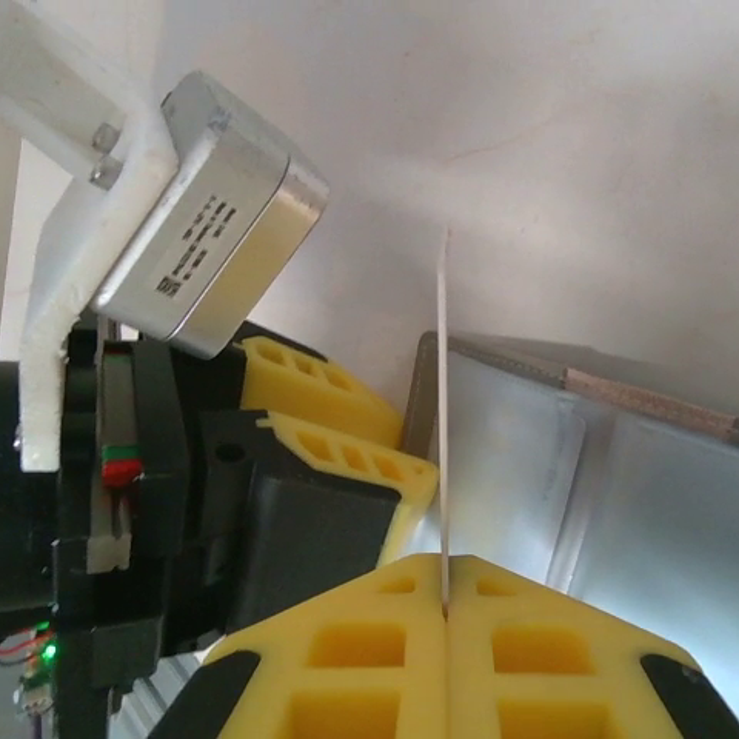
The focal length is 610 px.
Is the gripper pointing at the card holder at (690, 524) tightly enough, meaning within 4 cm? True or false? false
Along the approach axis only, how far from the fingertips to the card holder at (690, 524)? Close to 4 cm.
